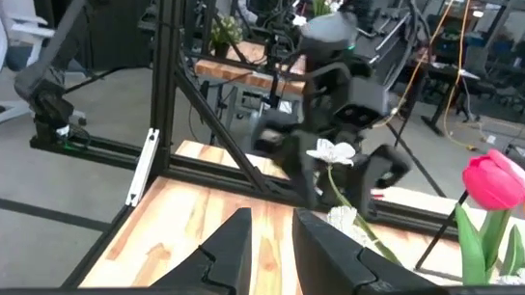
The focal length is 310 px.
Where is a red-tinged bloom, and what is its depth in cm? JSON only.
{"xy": [496, 181], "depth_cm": 23.9}
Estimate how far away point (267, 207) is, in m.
0.64
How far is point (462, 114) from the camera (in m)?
4.16
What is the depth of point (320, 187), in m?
0.32
